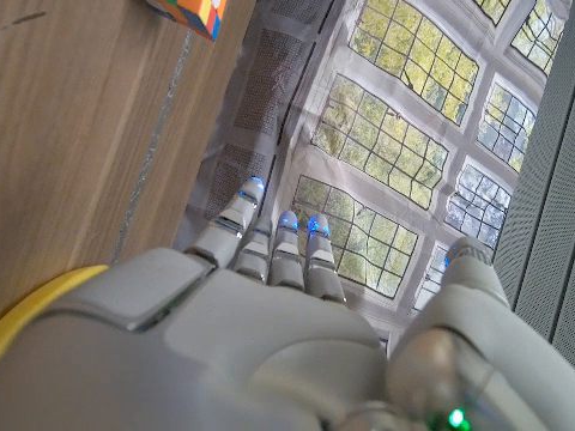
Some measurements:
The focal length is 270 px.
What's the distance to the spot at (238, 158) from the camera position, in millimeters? 588 millimeters
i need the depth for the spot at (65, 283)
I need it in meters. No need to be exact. 0.25 meters
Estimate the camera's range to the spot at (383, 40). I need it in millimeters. 597 millimeters
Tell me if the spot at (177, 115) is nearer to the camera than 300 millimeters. no
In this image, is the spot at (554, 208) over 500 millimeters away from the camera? yes
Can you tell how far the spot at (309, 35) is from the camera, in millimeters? 580 millimeters
